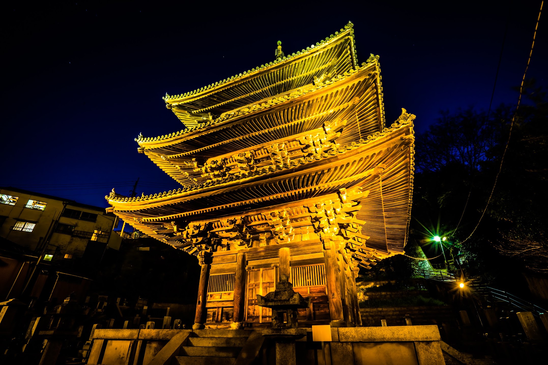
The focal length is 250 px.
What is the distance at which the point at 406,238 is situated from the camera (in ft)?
35.7

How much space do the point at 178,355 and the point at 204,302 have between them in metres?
2.56

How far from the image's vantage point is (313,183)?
25.1 ft

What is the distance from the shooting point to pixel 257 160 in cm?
1141

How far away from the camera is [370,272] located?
31266mm

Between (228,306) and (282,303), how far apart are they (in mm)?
4086

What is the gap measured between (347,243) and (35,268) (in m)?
29.5

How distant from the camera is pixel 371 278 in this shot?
29.3m

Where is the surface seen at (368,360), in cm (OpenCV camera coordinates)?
(216, 408, 570)

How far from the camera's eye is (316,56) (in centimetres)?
1194

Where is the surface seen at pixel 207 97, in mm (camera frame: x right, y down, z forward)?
(-3695, -4681, 13742)

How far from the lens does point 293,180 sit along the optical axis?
765cm

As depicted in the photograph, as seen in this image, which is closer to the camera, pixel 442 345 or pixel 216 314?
pixel 442 345

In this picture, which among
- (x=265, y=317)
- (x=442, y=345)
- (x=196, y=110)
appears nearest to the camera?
(x=442, y=345)

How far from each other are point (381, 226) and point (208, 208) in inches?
266

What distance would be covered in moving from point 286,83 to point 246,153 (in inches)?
178

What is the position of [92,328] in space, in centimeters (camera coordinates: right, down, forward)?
(-1124, 904, 1542)

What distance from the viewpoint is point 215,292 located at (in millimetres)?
9172

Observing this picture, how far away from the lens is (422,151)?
33219mm

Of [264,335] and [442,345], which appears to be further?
[442,345]

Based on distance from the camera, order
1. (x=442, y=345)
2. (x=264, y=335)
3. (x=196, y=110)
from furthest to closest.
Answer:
1. (x=196, y=110)
2. (x=442, y=345)
3. (x=264, y=335)

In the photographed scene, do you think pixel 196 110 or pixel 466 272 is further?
pixel 466 272

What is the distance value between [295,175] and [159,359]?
5890 millimetres
